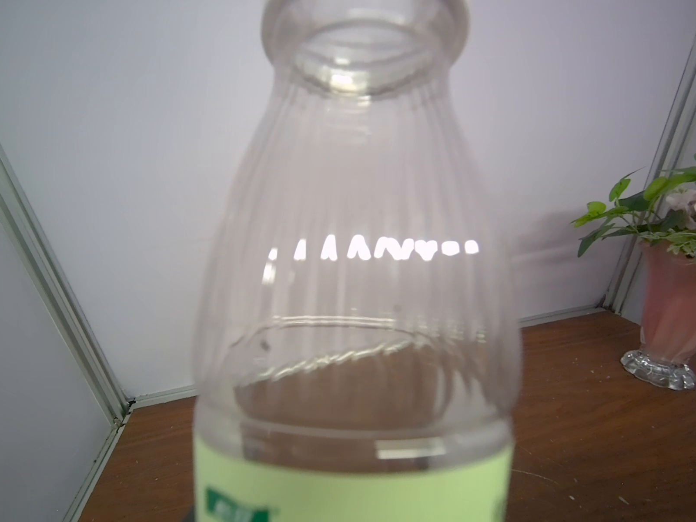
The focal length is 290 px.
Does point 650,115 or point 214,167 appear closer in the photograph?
point 214,167

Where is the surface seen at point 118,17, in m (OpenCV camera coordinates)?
(-0.309, -0.304, 0.391)

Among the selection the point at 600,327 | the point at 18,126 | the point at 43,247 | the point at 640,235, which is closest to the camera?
the point at 18,126

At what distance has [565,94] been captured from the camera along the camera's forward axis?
0.569 metres

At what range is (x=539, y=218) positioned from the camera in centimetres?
64.5

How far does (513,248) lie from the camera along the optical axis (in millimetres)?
656

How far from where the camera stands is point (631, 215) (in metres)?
0.515

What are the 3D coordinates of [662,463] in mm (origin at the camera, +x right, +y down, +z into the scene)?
(430, 259, 419)

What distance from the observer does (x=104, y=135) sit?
425mm

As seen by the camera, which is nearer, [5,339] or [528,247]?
[5,339]

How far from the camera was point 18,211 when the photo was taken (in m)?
0.403

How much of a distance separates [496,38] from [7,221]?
78.1cm

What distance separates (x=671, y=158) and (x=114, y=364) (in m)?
1.151

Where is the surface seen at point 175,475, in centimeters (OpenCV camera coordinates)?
(-26.4, 30.6, 40.4)

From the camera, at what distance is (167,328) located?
21.30 inches

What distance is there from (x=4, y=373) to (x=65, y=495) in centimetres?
19.5

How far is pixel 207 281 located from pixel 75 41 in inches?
14.06

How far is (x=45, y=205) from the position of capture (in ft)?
1.415

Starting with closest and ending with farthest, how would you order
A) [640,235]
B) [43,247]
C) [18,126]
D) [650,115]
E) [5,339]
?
[5,339], [18,126], [43,247], [640,235], [650,115]

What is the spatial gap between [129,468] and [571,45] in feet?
3.160

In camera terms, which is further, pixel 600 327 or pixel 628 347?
pixel 600 327

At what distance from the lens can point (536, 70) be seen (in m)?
0.543

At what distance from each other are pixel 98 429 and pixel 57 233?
328 millimetres
